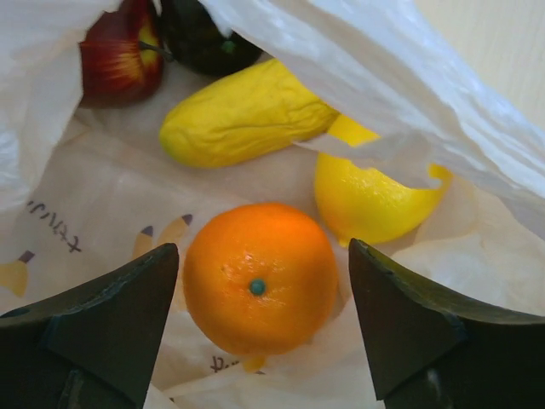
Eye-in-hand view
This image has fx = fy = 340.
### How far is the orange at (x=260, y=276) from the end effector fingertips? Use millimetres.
24

